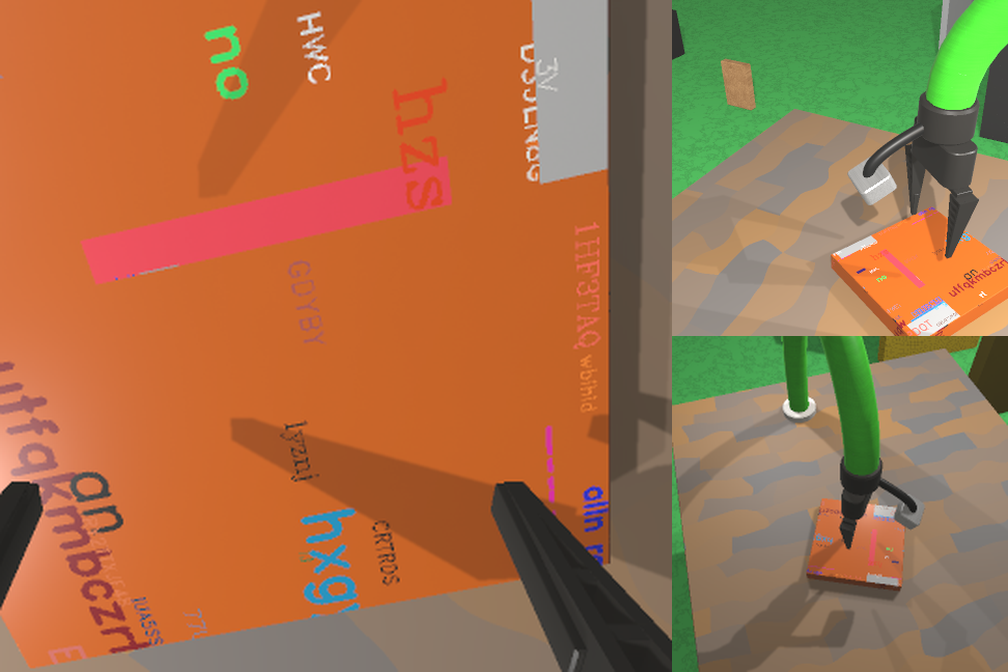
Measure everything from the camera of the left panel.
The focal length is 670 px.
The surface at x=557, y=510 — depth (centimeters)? 19.8 cm
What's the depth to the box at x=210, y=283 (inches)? 6.1 in
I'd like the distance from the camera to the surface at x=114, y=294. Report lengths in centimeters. 15.3 cm
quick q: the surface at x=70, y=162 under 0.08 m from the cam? no
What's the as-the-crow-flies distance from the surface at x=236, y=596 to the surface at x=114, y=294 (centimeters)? 10.1 cm
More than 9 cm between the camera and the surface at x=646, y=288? yes
